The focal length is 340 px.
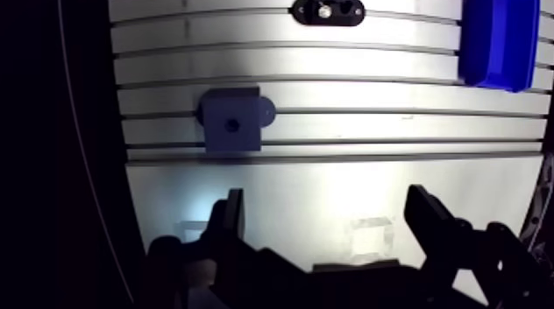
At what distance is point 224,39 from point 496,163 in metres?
0.522

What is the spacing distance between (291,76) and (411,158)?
0.783 ft

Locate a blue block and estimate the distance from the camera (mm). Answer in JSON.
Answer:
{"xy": [233, 121], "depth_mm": 443}

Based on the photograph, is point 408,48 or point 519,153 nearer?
point 408,48

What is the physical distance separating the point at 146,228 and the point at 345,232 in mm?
353

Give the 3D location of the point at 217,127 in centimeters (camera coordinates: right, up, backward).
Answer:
(-7.7, 3.6, -43.6)

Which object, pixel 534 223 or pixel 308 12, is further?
pixel 534 223

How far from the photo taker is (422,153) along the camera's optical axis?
1.750 ft

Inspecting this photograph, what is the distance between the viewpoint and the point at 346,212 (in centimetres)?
55.7

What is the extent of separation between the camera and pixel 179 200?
0.541 meters

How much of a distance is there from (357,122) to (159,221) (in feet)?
1.218

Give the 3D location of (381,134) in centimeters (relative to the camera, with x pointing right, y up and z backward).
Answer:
(16.7, 3.2, -51.9)

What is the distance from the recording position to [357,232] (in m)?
0.572

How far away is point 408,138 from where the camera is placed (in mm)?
524

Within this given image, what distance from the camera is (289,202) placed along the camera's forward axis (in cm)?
54.8

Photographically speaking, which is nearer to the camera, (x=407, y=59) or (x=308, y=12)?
(x=308, y=12)

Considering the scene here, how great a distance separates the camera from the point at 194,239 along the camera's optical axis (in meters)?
0.568

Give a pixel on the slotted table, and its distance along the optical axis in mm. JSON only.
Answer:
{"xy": [336, 177], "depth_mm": 533}

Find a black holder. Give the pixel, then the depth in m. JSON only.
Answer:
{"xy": [329, 10], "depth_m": 0.401}

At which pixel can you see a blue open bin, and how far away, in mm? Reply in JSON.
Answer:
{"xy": [500, 38], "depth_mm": 459}

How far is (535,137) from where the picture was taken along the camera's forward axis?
0.527 m
